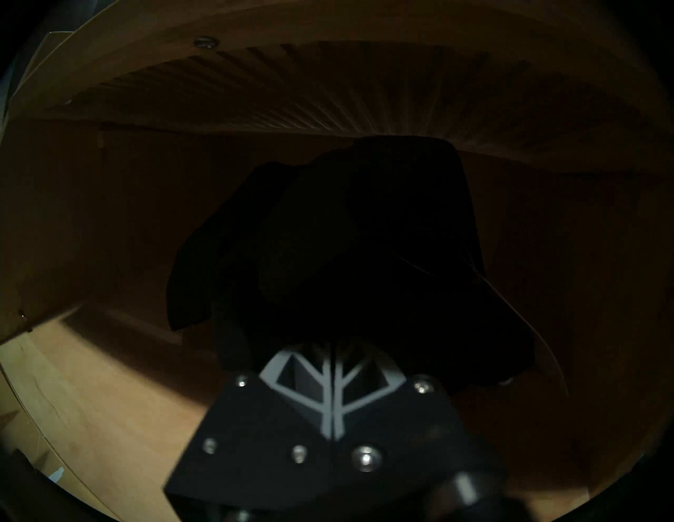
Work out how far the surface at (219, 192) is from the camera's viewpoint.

About 329 mm from the camera.

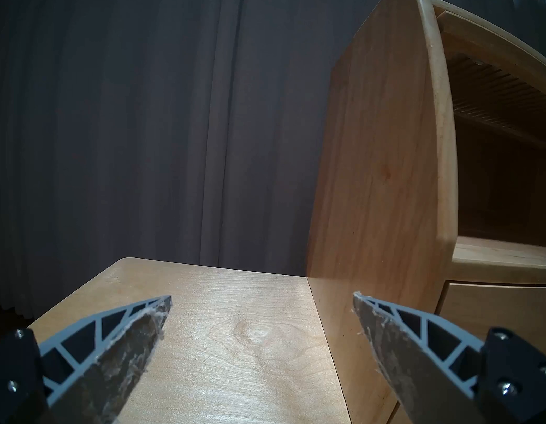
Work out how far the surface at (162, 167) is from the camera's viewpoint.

About 955 mm from the camera.

